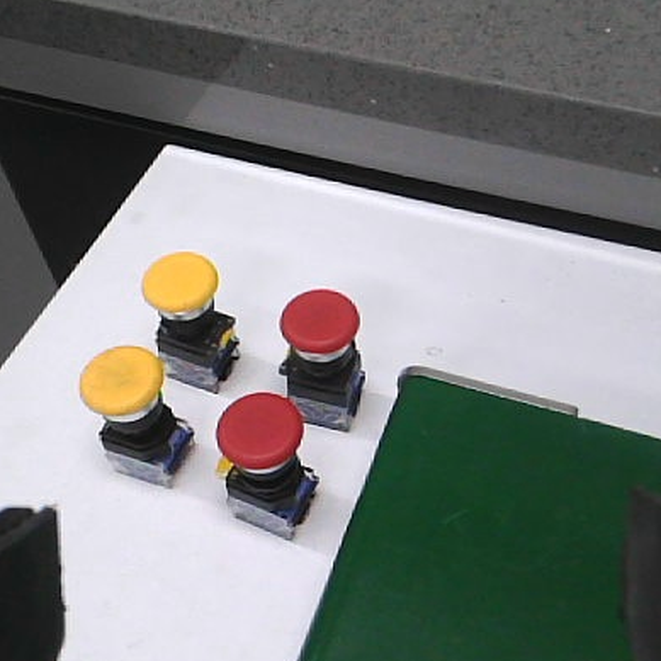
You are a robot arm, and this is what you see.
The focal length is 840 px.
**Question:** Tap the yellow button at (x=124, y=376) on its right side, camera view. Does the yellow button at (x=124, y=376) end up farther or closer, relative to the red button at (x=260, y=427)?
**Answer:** Farther

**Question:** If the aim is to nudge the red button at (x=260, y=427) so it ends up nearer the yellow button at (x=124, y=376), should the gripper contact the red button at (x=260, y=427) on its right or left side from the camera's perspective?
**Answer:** Right

